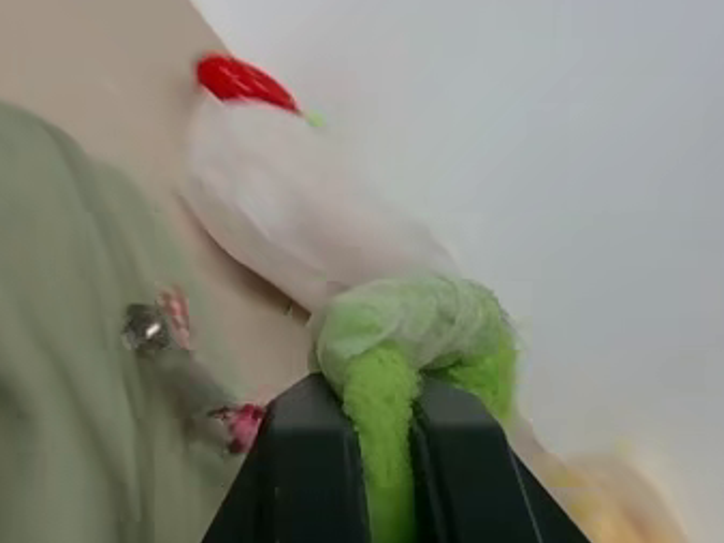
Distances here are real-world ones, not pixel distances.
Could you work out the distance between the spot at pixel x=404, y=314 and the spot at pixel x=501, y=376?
2.5 cm
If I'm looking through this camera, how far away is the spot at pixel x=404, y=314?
9.2 cm
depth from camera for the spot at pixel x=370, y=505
7.3 cm
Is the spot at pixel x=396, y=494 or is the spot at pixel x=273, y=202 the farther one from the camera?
The spot at pixel x=273, y=202
